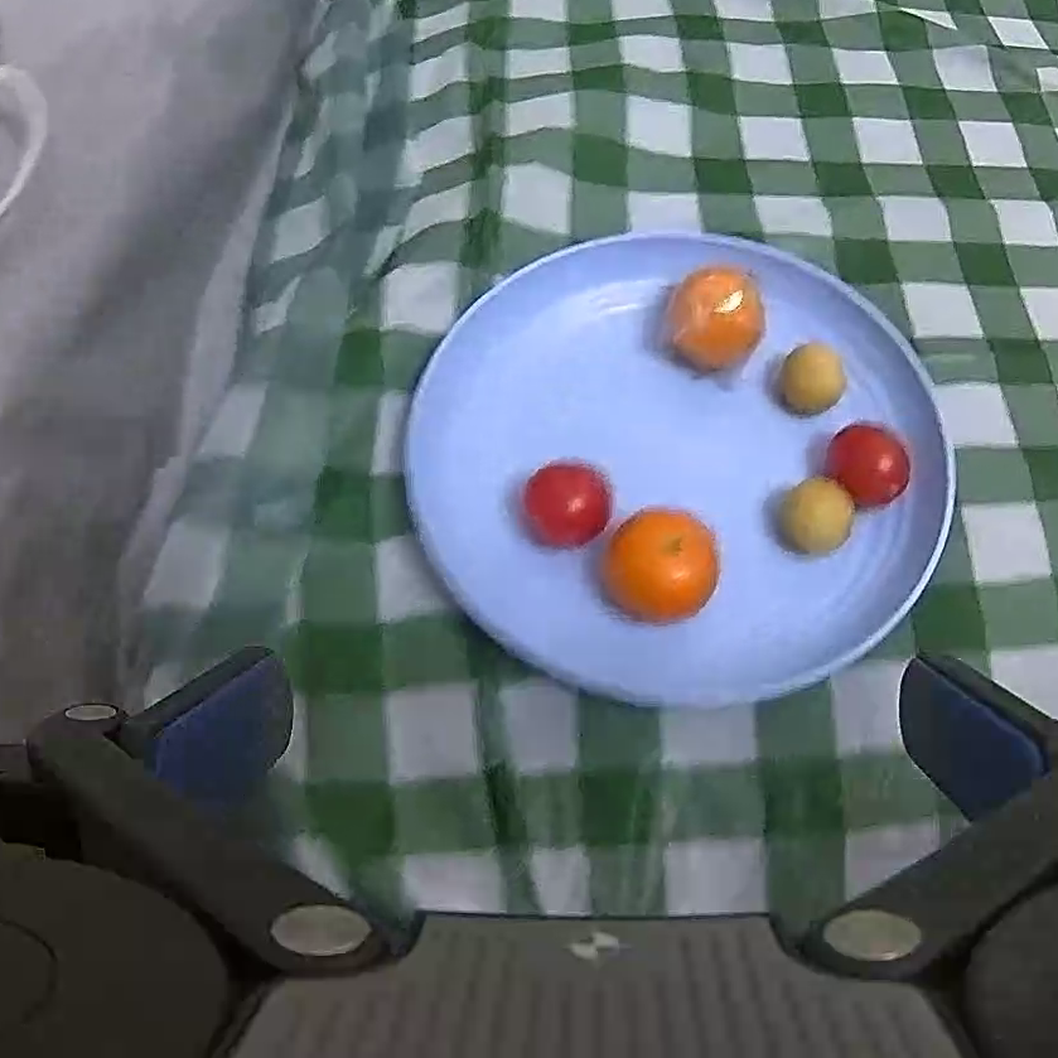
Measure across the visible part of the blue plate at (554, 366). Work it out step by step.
Real size ≈ 19.8 cm
Opposite edges: (405, 469), (952, 469)
Apparent size = 952 - 405 = 547 px
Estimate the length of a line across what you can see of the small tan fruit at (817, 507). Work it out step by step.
Real size ≈ 2.7 cm
Opposite edges: (808, 553), (823, 478)
Apparent size = sqrt((823 - 808)^2 + (553 - 478)^2) = 76 px
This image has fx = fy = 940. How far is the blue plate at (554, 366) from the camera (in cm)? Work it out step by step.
Depth = focal length * real size / apparent size = 940 * 19.8 / 547 = 34.0 cm
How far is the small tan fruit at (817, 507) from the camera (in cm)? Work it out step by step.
Depth = focal length * real size / apparent size = 940 * 2.7 / 76 = 33.4 cm
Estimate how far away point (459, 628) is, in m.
0.317
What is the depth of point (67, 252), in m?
0.271
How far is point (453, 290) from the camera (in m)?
0.377
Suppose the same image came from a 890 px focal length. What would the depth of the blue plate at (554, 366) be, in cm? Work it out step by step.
Depth = focal length * real size / apparent size = 890 * 19.8 / 547 = 32.2 cm
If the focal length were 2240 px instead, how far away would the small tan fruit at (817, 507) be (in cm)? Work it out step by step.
Depth = focal length * real size / apparent size = 2240 * 2.7 / 76 = 79.6 cm
